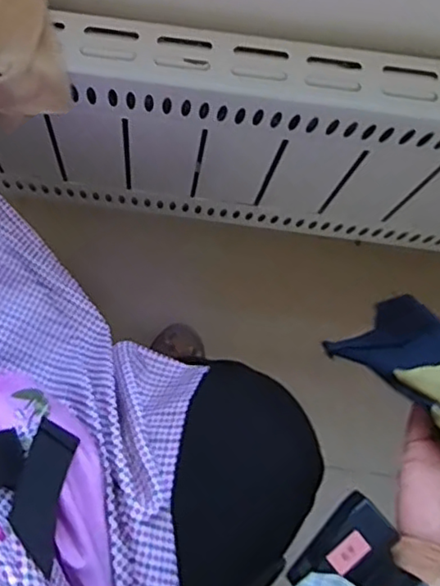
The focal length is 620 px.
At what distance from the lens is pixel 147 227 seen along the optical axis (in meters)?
1.227

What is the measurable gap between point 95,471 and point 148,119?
0.323 meters

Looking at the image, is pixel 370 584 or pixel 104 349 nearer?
pixel 370 584

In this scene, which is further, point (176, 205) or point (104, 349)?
point (176, 205)

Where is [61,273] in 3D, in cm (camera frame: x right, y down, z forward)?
(-15.0, -2.1, 57.1)

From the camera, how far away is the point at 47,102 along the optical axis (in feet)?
1.718

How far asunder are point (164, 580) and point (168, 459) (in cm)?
7.8

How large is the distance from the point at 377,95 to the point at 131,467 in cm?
36.6

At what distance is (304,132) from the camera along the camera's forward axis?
1.907 feet

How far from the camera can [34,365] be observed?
1.708ft

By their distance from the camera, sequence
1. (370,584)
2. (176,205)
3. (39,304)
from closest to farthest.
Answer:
(370,584) < (39,304) < (176,205)

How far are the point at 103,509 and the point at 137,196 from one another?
0.440 m

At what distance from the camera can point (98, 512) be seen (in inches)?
16.97

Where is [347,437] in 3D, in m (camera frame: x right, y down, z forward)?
(0.187, 0.208, 0.980)

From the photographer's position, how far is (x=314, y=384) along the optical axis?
105.0cm

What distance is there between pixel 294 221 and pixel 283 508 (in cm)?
37.7

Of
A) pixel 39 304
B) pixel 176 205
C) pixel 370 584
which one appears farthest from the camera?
pixel 176 205

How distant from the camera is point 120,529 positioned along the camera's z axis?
43.9cm

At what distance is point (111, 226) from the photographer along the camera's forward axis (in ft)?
4.074

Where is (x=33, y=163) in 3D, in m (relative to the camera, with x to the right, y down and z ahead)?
(-0.240, -0.169, 0.756)

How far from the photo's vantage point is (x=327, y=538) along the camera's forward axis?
0.402m

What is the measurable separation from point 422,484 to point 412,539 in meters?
0.037
